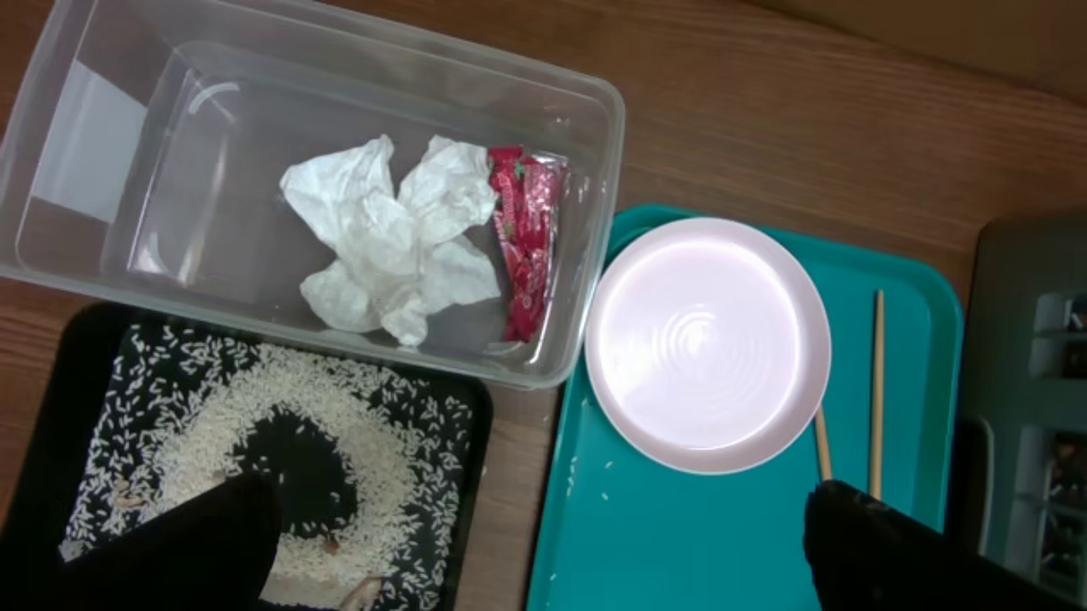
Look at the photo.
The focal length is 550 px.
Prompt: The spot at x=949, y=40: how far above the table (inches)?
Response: 0.8 inches

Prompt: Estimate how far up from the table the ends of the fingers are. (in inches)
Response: 12.1 inches

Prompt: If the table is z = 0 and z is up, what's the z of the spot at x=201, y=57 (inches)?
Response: 0.7 inches

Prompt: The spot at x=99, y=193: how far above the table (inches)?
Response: 1.7 inches

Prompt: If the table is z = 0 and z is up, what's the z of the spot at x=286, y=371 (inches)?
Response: 0.0 inches

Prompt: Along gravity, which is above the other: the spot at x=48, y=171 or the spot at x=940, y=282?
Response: the spot at x=48, y=171

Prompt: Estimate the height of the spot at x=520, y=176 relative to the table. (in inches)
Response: 1.2 inches

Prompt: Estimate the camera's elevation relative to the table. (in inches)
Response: 15.9 inches

